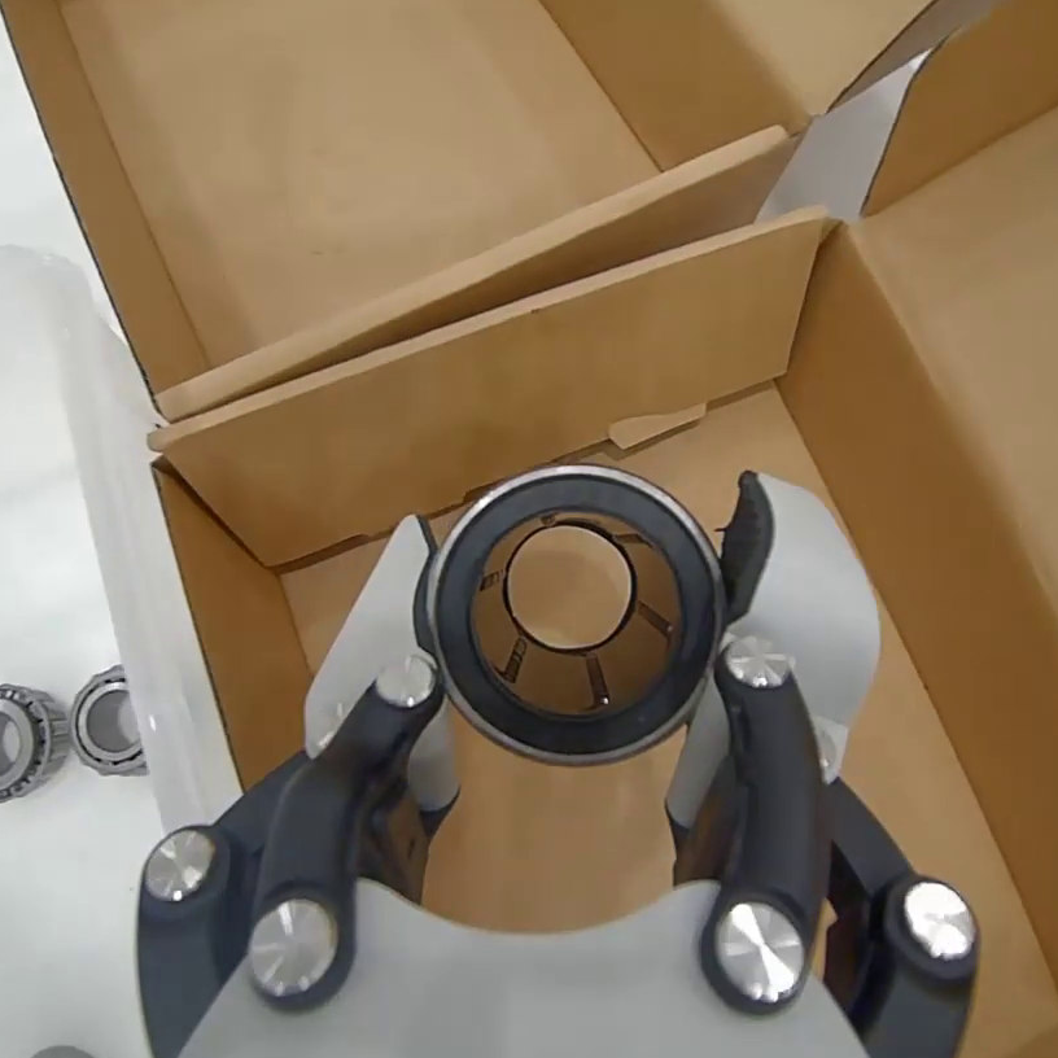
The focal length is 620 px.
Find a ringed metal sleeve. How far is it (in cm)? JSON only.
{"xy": [457, 629], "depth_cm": 10.7}
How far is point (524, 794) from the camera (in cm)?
20.5
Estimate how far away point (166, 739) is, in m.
0.120
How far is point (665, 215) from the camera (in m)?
0.186
